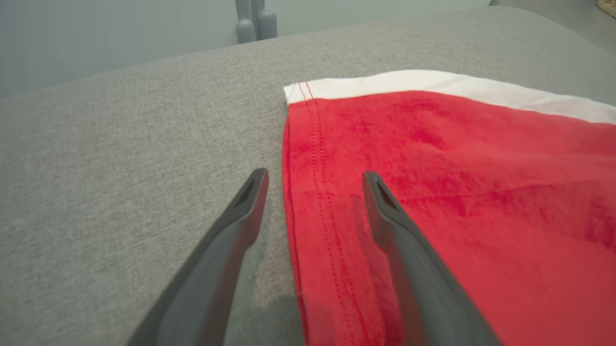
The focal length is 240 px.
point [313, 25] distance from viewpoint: 58 centimeters
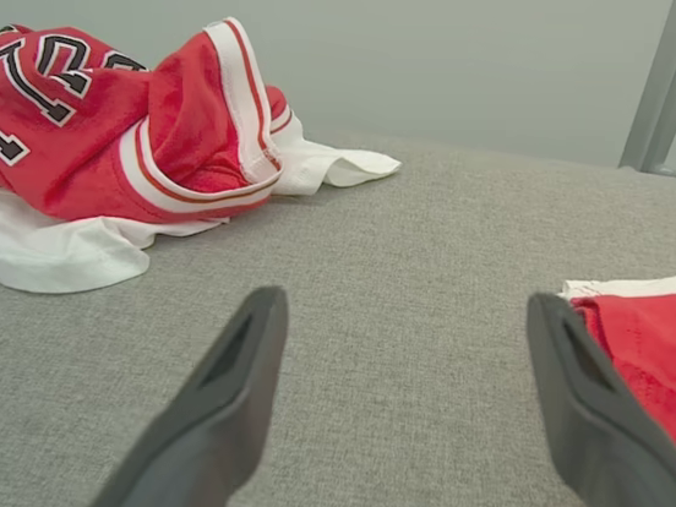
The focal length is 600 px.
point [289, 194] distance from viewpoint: 35 centimeters
